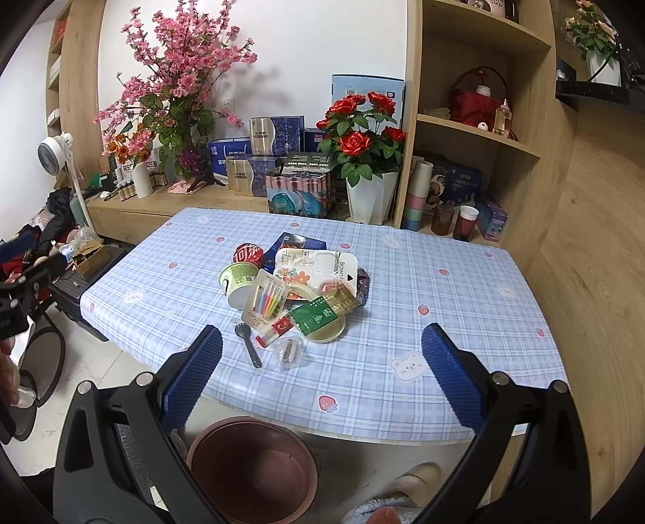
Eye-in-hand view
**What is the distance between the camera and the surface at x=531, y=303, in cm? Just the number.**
47.2

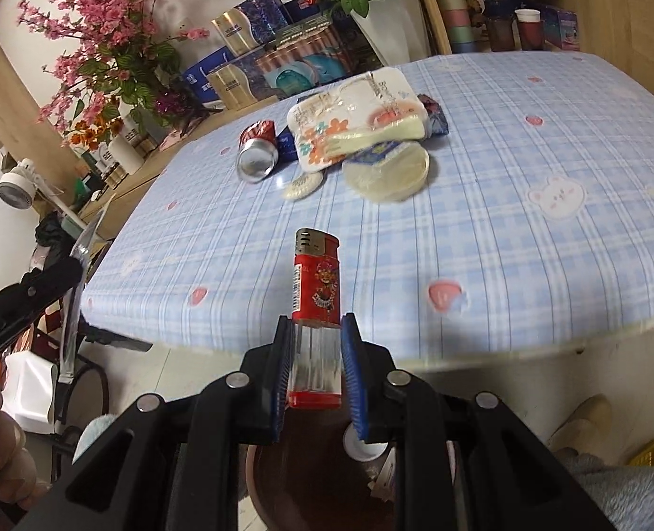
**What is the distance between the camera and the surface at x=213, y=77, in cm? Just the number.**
74.2

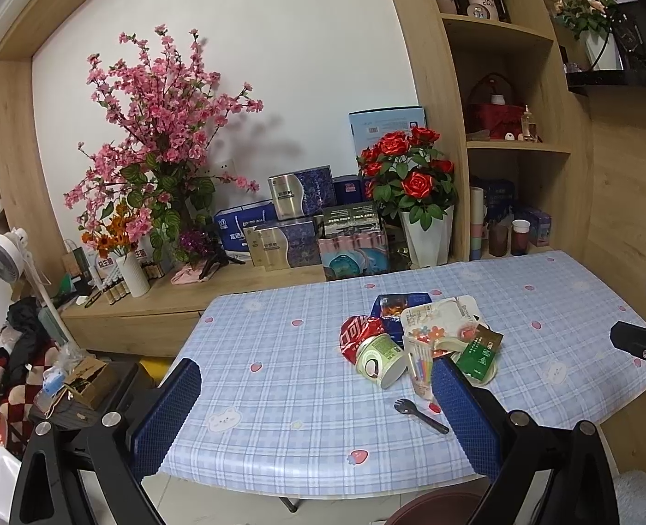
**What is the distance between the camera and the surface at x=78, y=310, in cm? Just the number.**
107.4

